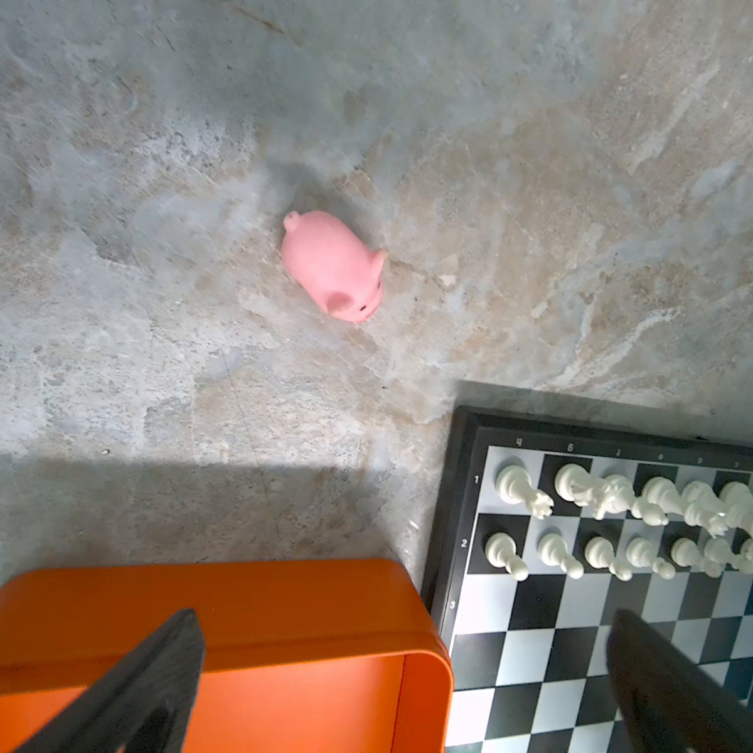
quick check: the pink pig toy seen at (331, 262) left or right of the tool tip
Left.
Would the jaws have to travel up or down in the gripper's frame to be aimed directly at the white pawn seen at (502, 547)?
Down.
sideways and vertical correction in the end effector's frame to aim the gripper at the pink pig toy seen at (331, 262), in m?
Left: 0.026 meters and up: 0.055 meters.
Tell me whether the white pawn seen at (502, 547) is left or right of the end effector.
Right.
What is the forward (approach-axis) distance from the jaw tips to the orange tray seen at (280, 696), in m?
0.065 meters.
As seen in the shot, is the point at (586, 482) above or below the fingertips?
Above.
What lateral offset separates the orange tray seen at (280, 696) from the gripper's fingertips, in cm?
Left: 6.0 centimeters.
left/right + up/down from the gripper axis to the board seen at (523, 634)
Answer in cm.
Right: 6.8 centimeters and down: 13.3 centimeters.
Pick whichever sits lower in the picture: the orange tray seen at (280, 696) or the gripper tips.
The orange tray seen at (280, 696).
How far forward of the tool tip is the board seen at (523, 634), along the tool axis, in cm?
9.2 centimeters.
